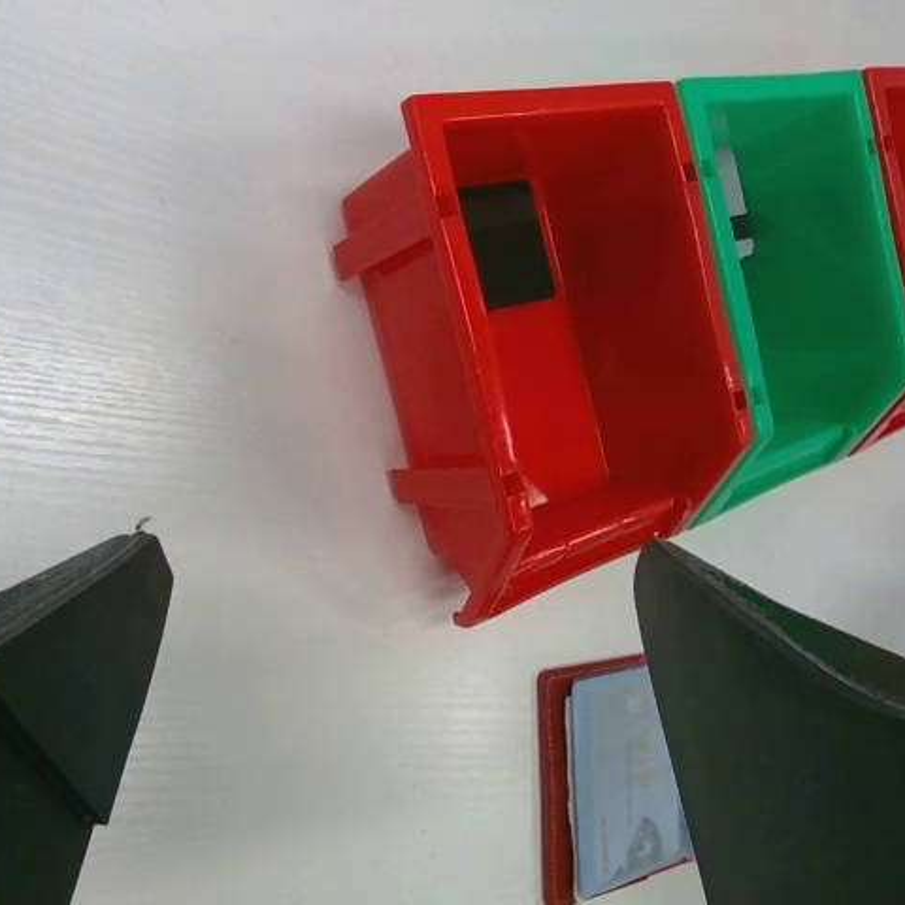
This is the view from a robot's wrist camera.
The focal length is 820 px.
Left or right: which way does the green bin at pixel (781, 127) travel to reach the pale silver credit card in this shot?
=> left
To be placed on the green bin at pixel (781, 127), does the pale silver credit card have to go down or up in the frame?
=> up
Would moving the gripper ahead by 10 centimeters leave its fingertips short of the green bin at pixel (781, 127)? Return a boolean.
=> true
